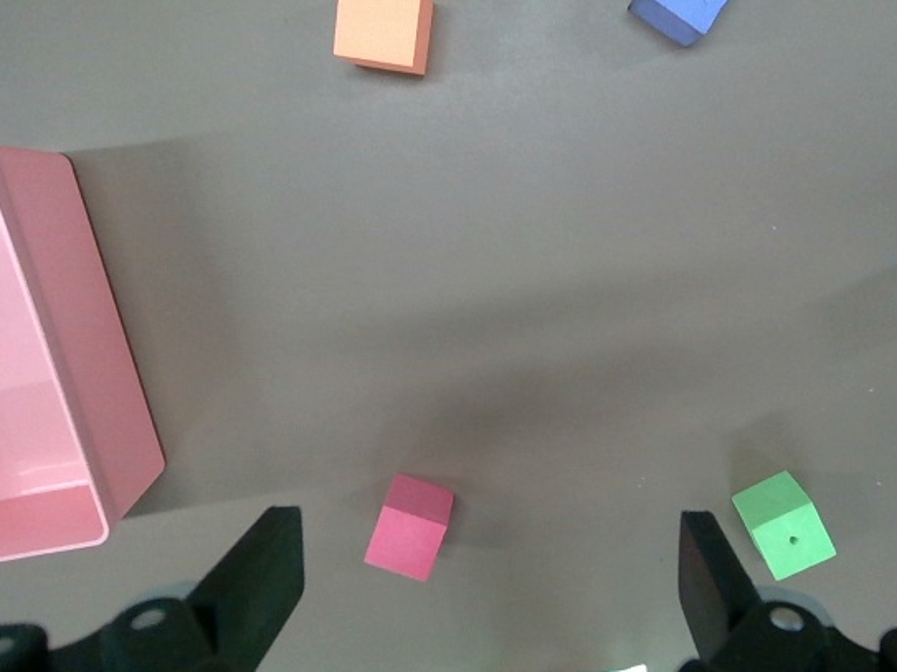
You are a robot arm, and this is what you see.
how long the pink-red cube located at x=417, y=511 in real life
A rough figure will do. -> about 8 centimetres
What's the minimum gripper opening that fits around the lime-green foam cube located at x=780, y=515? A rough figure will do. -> about 6 centimetres
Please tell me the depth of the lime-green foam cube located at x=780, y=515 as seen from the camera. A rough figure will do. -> about 57 centimetres
